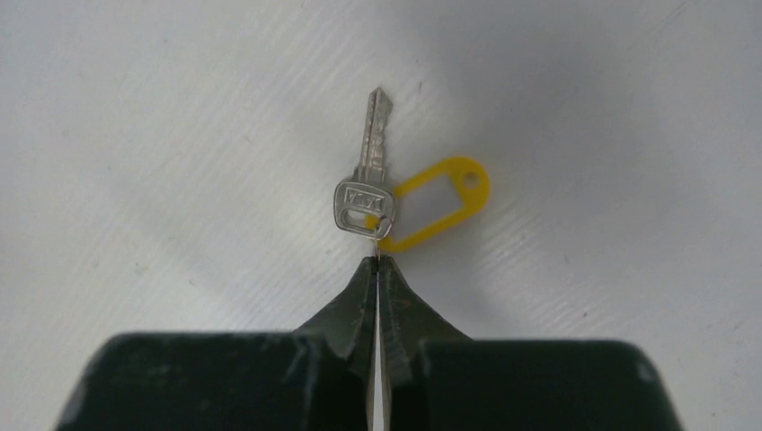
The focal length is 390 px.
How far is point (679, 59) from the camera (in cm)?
11.9
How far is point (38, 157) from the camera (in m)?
0.167
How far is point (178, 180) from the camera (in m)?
0.159
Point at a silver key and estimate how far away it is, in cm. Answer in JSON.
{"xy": [363, 197], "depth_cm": 14.5}
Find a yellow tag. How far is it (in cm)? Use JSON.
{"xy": [461, 170], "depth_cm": 13.8}
